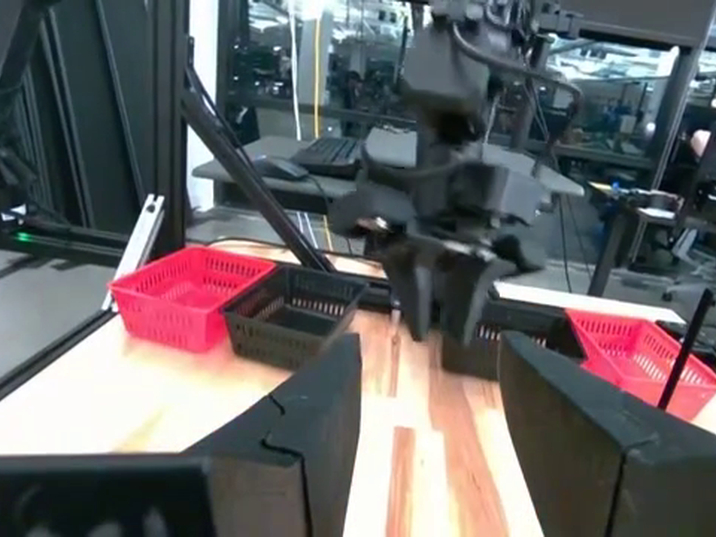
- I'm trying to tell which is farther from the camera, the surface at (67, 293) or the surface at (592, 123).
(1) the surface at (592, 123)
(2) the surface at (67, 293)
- 1
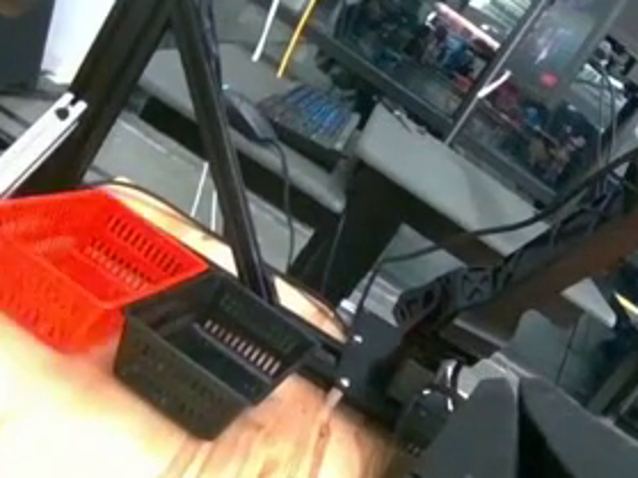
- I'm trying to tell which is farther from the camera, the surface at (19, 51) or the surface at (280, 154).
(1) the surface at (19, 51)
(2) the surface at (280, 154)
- 1
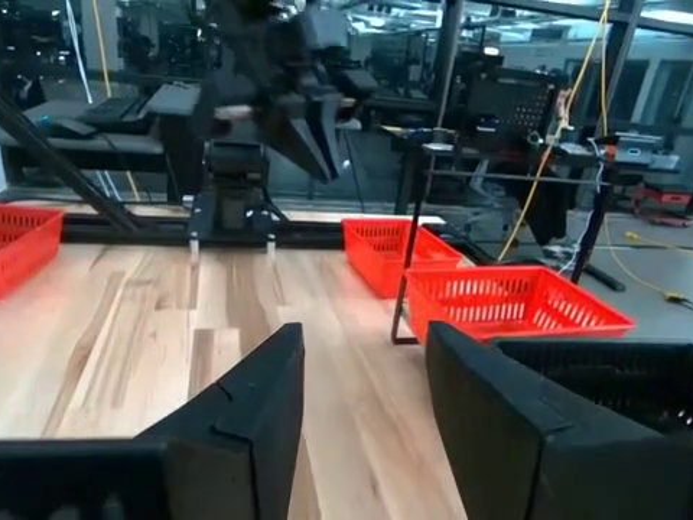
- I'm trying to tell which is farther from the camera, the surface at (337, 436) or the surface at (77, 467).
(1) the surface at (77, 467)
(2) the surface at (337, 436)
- 2
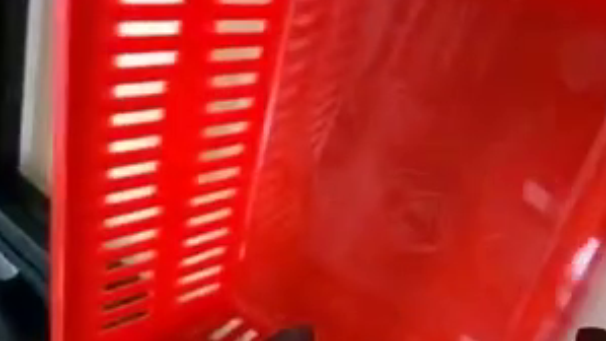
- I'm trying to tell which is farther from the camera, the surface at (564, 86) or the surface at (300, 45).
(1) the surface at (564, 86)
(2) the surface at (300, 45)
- 2
